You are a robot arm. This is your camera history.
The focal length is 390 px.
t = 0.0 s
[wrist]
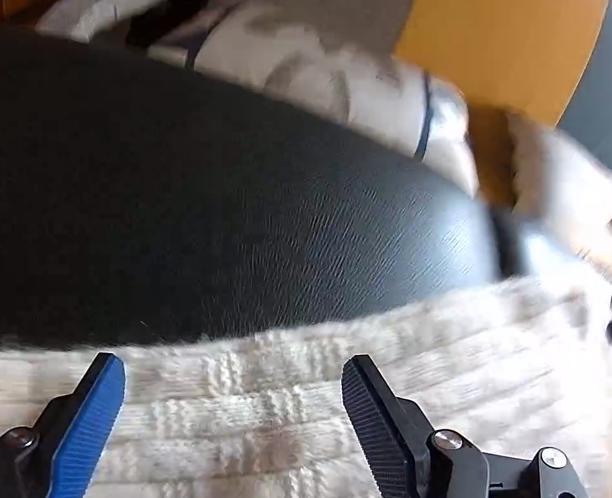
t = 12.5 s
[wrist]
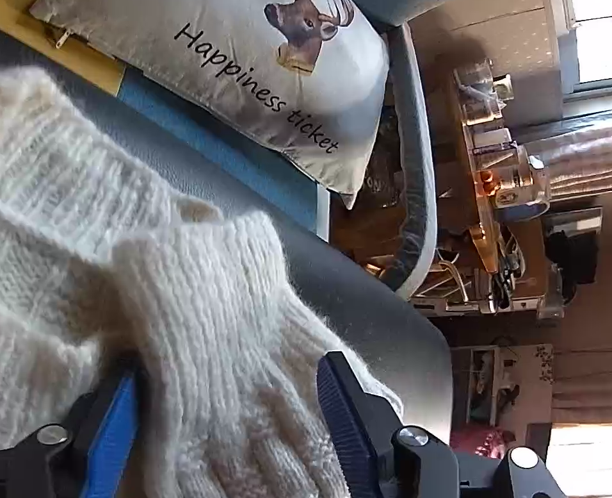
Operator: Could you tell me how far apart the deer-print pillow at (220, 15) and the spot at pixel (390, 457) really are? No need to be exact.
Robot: 41 centimeters
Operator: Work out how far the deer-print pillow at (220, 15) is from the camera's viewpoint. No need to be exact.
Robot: 35 centimeters
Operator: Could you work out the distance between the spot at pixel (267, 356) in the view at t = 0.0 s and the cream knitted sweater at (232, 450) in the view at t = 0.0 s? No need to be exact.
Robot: 4 centimeters
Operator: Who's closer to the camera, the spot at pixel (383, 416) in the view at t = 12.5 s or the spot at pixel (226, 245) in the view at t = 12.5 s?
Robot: The spot at pixel (383, 416) in the view at t = 12.5 s
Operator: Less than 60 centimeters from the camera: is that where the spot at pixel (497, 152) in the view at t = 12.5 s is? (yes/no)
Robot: No
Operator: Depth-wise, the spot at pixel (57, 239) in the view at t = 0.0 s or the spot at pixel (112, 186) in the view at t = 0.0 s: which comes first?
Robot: The spot at pixel (57, 239) in the view at t = 0.0 s
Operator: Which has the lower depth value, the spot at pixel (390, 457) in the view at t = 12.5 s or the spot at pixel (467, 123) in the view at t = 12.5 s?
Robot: The spot at pixel (390, 457) in the view at t = 12.5 s
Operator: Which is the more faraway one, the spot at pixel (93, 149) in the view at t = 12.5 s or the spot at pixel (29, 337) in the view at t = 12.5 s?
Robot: The spot at pixel (93, 149) in the view at t = 12.5 s
